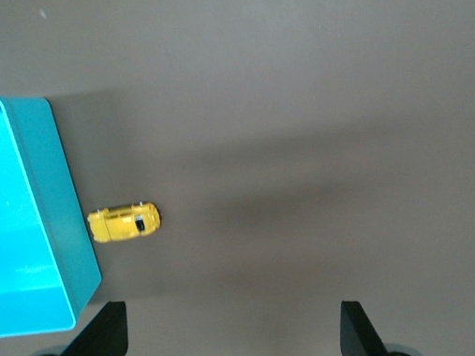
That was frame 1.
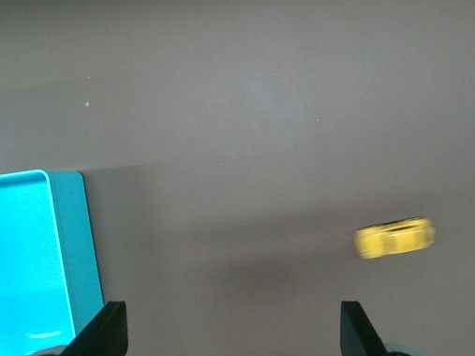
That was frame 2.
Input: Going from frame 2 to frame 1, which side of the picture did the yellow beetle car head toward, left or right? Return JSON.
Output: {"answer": "left"}
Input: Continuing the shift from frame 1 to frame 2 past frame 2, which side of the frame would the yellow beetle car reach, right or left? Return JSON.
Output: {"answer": "right"}
